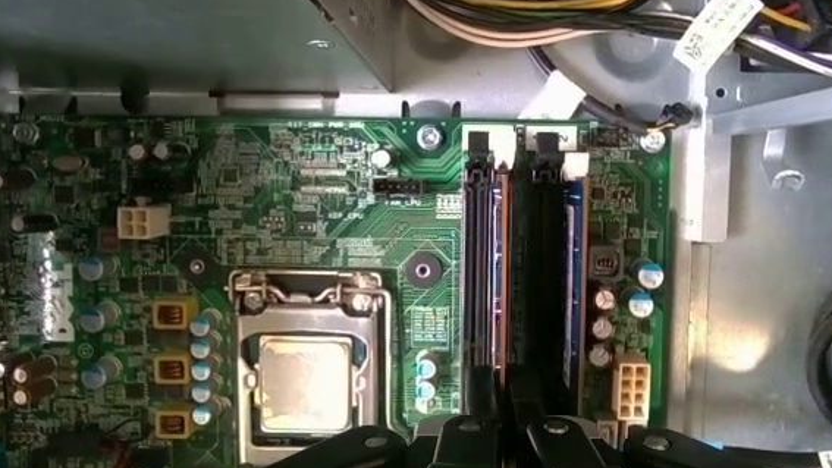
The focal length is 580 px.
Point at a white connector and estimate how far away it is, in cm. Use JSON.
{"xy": [137, 222], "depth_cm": 17.9}
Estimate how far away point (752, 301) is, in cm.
20.9
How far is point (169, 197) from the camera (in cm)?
19.0
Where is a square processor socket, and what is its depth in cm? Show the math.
Pixel: (303, 395)
Opposite edges: (303, 336), (303, 433)
Size in the image = 433 − 336 = 97 px
True size ≈ 3.3 cm
Distance = focal length × true size ÷ size in the image = 580 × 3.3 ÷ 97 = 19.7 cm
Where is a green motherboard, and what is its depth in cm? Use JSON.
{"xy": [217, 292], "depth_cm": 19.2}
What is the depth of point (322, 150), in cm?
18.9
